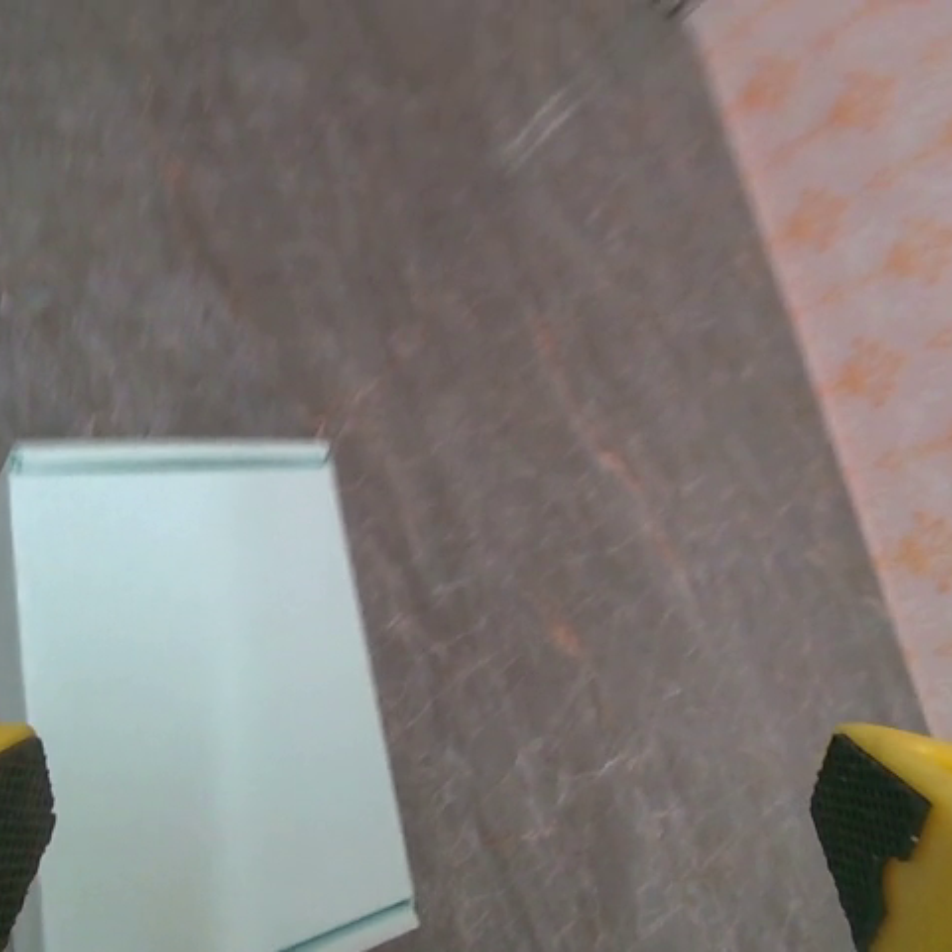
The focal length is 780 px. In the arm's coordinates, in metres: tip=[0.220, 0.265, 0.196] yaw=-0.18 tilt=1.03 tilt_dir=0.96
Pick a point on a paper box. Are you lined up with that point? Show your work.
Paper box: at (185, 673)
Spot straight below the gripper: (129, 795)
Gap right in the image ~ 0.011 m
Gap up in the image ~ 0.030 m
Image right, in the arm's axes = (cos(yaw), sin(yaw)) = (cos(-0.18), sin(-0.18)) = (0.984, -0.179)
Image up, in the arm's axes = (-sin(yaw), cos(yaw)) = (0.179, 0.984)
Move = gap right * image right + gap up * image up = 0.011 * (0.984, -0.179) + 0.030 * (0.179, 0.984) = (0.016, 0.028) m
Goal = tip + move = (0.220, 0.265) + (0.016, 0.028) = (0.236, 0.293) m
Distance to move = sqrt(0.016**2 + 0.028**2) = 0.032 m
Lined up (within 0.02 m)? 0.032 >= 0.02, so no
